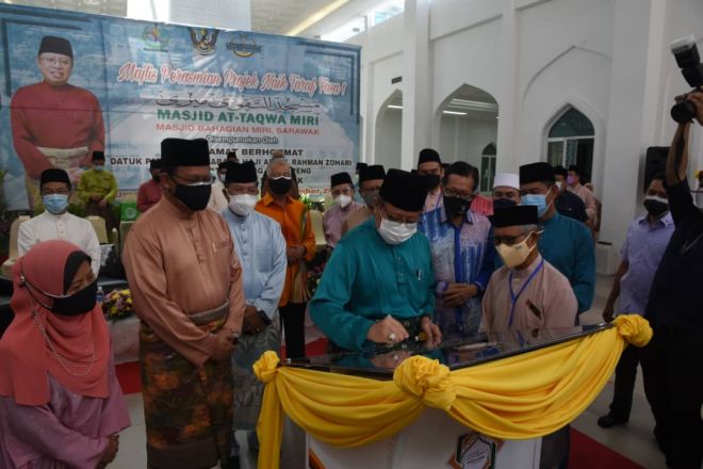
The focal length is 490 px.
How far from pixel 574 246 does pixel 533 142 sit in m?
7.19

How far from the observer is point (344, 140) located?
830 centimetres

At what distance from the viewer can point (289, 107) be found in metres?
7.91

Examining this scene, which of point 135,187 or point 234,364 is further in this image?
point 135,187

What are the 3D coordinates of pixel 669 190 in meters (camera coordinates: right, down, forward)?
(1.54, -0.21, 2.34)

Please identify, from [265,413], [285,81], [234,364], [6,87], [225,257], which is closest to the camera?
[265,413]

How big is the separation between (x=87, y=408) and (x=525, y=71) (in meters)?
9.44

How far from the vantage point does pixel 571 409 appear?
1.41m

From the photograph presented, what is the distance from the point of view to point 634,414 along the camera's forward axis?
3.26 metres

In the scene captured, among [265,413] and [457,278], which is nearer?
[265,413]

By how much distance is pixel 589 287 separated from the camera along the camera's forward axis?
8.46ft

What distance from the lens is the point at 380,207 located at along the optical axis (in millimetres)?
1907

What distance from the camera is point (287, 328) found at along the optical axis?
3.41m

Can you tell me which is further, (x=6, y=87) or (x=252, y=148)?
(x=252, y=148)

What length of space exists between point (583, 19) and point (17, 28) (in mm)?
8387

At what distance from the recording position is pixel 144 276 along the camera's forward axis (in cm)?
189

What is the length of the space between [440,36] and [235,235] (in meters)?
10.3

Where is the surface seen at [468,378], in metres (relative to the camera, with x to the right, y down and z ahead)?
(0.28, 0.34, 1.15)

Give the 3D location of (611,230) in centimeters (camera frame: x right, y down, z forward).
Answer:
(405, -6, 755)

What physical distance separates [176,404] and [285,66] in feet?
21.9

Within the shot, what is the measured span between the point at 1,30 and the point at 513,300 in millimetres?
7219

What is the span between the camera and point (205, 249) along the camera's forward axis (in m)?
2.05

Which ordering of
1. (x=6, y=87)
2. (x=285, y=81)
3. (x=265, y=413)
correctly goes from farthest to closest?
(x=285, y=81) → (x=6, y=87) → (x=265, y=413)
